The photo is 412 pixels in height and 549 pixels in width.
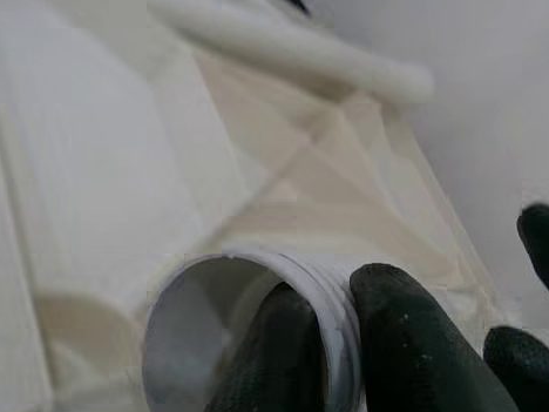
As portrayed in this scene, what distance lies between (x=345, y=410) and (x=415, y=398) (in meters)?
0.021

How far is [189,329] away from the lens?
0.338 feet

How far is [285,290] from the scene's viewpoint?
0.083m

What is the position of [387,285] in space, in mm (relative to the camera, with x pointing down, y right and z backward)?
(14, 19, -80)

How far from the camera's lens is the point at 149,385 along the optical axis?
3.88 inches

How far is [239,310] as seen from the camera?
0.108 metres

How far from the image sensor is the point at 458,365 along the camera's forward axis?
0.193ft

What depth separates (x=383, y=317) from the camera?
72 mm

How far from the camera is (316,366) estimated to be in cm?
6.9

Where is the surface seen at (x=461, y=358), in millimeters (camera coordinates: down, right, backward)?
(20, 24, -60)

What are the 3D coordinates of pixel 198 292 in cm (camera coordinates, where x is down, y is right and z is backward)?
(1.9, -1.6, -10.3)

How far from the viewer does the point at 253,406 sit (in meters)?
0.060

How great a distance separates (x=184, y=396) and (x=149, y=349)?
0.49 inches

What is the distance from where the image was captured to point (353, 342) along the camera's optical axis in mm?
78
